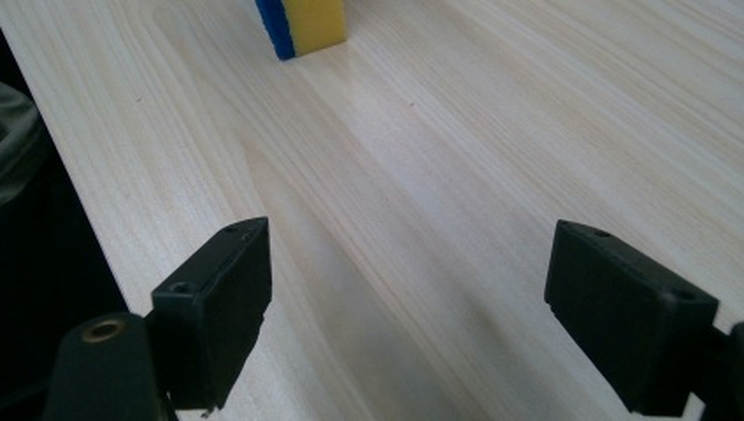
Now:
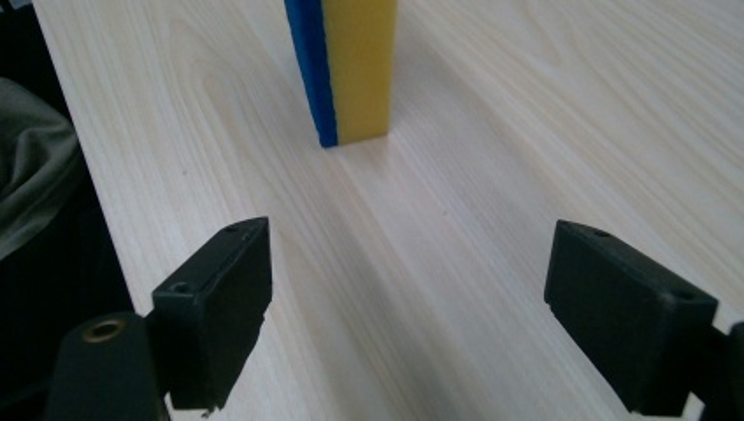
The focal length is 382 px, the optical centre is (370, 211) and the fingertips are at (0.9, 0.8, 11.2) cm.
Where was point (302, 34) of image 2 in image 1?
out of view
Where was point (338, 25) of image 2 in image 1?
out of view
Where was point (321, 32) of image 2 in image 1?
out of view
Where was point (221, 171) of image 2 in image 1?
[177, 92]
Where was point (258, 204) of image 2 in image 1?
[218, 119]
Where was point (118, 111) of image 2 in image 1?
[65, 50]
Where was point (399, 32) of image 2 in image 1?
out of view
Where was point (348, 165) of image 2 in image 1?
[308, 73]
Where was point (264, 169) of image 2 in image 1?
[221, 87]
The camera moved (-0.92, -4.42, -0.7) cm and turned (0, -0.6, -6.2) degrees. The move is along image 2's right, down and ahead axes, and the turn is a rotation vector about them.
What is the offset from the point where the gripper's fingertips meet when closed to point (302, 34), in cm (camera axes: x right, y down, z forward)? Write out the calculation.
In image 1: out of view, so can't triangulate
Depth ~ 12.7 cm
Right of the camera = (x - centre x) * depth / focal length = (302 - 370) * 12.7 / 382 = -2.3 cm
Down from the camera = (y - centre y) * depth / focal length = (34 - 211) * 12.7 / 382 = -5.9 cm
From the fingertips = (right, down, depth) - fingertips = (-2.3, -5.9, 12.7) - (0.9, 0.8, 11.2) = (-3.2, -6.7, 1.5) cm
Would closing now pinch that exact spot? no
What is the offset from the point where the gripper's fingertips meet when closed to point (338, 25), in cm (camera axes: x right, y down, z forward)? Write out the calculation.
In image 1: out of view, so can't triangulate
Depth ~ 12.7 cm
Right of the camera = (x - centre x) * depth / focal length = (338 - 370) * 12.7 / 382 = -1.1 cm
Down from the camera = (y - centre y) * depth / focal length = (25 - 211) * 12.7 / 382 = -6.2 cm
From the fingertips = (right, down, depth) - fingertips = (-1.1, -6.2, 12.7) - (0.9, 0.8, 11.2) = (-2.0, -7.0, 1.5) cm
Would closing now pinch that exact spot? no
